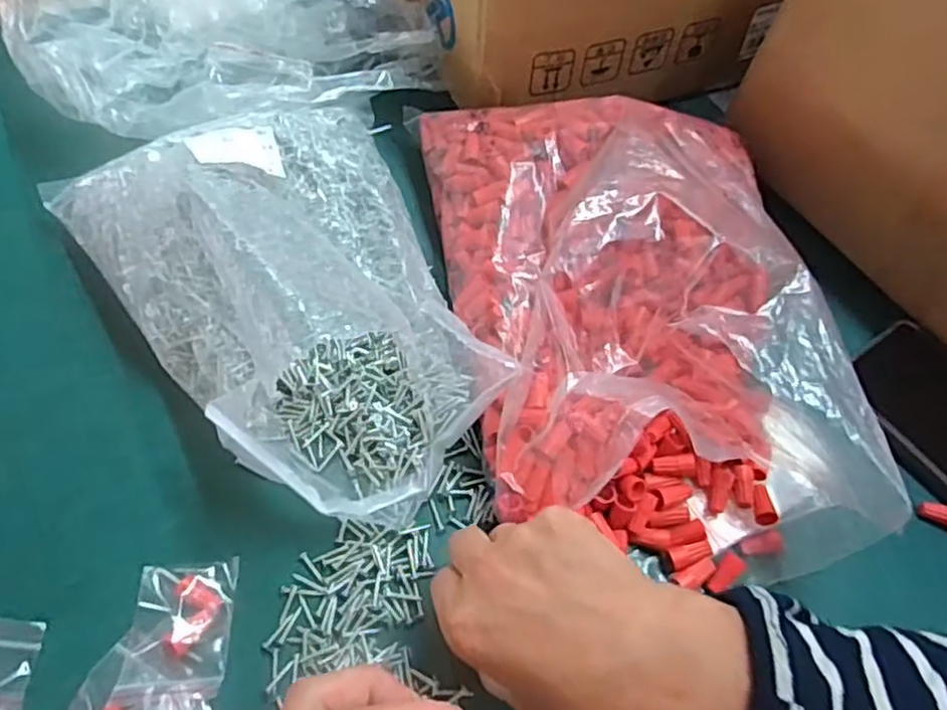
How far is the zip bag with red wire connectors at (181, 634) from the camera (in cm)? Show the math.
Edges: (186, 566), (164, 709)
Real size ≈ 7.0 cm
Size in the image = √((186 − 164)² + (709 − 566)²) = 145 px
Focal length ≈ 710 px
Distance = focal length × real size / size in the image = 710 × 7.0 / 145 = 34.3 cm
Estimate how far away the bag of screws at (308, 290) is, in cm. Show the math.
Edges: (129, 152), (406, 526)
Real size ≈ 26.3 cm
Size in the image = √((406 − 129)² + (526 − 152)²) = 465 px
Distance = focal length × real size / size in the image = 710 × 26.3 / 465 = 40.2 cm
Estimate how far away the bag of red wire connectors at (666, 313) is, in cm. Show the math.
Edges: (616, 98), (722, 590)
Real size ≈ 28.4 cm
Size in the image = √((722 − 616)² + (590 − 98)²) = 503 px
Distance = focal length × real size / size in the image = 710 × 28.4 / 503 = 40.1 cm
